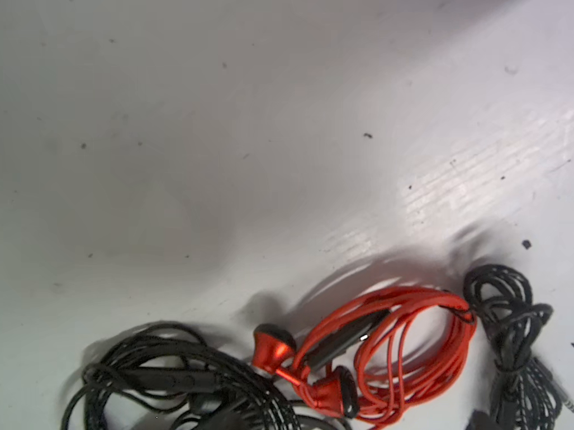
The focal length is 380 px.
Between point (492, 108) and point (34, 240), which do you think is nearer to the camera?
point (492, 108)

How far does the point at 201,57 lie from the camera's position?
102 mm

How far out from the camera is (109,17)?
0.332 ft

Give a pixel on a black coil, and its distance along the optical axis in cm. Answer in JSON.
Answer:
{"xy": [97, 369], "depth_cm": 14.3}

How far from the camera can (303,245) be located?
12.2 centimetres

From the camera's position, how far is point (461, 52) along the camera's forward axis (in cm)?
9.4

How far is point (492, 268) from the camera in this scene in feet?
0.374

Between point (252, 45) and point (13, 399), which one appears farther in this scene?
point (13, 399)

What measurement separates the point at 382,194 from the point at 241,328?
67 mm

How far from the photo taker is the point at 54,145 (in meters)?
0.116

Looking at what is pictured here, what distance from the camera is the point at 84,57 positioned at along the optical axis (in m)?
0.106

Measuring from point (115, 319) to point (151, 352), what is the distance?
16mm

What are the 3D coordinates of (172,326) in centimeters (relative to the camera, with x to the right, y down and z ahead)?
(-3.7, 3.6, 13.7)

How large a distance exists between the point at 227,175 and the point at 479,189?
0.251ft

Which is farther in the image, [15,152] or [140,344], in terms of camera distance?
[140,344]

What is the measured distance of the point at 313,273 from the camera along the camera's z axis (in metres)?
0.126

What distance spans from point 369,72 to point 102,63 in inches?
2.68

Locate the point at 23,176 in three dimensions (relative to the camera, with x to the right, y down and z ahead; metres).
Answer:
(-0.072, -0.010, 0.121)
